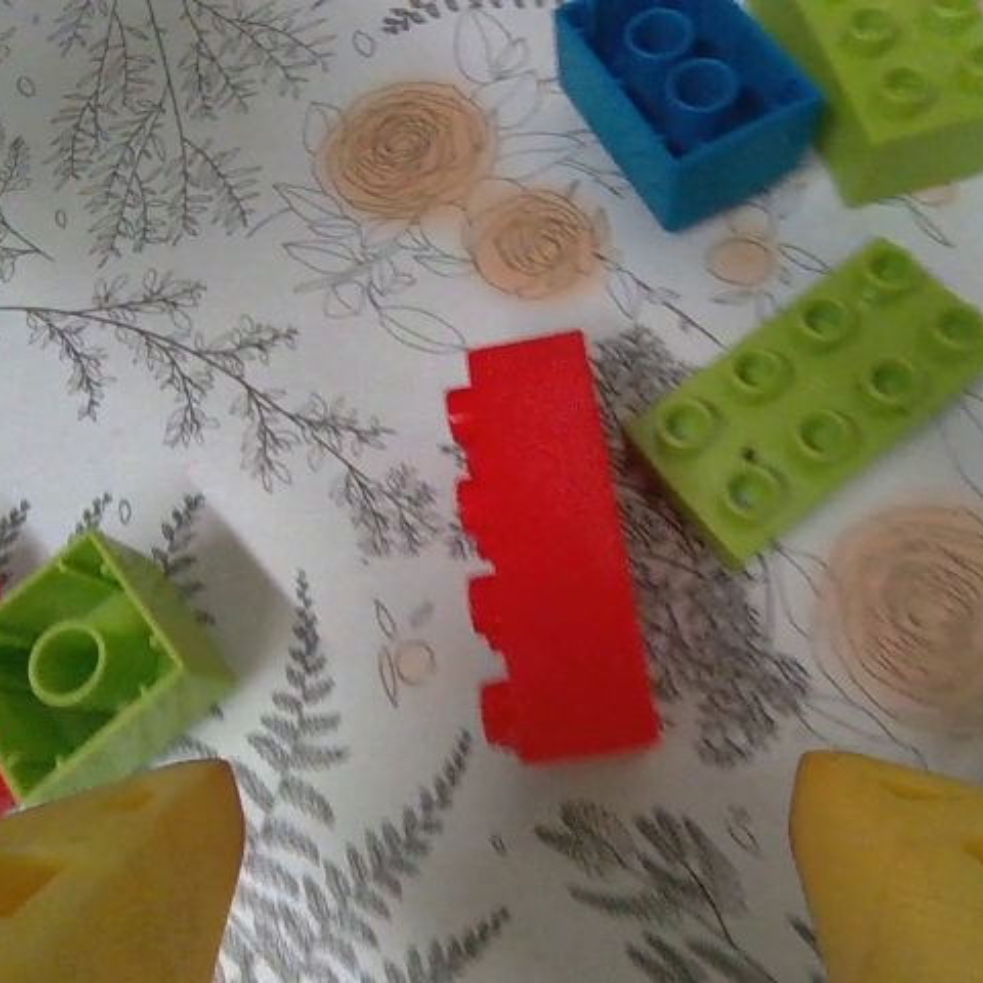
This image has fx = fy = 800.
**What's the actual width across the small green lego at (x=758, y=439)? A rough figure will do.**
Just about 3 cm.

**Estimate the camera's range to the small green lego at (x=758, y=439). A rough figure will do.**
Estimated at 14 cm.

